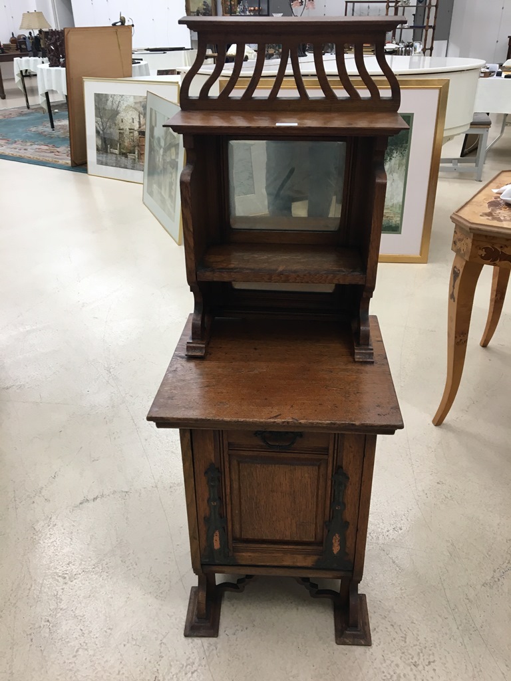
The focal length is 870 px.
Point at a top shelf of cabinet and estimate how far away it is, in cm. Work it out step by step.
Position in the image: (287, 122)
Edge pixels: (165, 124), (406, 124)
Size in pixels = 406 - 165 = 241 px
Real size ~ 45.9 cm
Depth = focal length * real size / size in pixels = 870 * 45.9 / 241 = 165.7 cm
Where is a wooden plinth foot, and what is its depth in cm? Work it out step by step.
Position in the image: (209, 620)
Edge pixels: (199, 636), (215, 592)
Size in pixels = sqrt((215 - 199)**2 + (636 - 592)**2) = 47 px
Real size ~ 10.9 cm
Depth = focal length * real size / size in pixels = 870 * 10.9 / 47 = 201.8 cm
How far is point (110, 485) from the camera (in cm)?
238.7
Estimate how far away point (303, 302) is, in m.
1.997
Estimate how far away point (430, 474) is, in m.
2.395
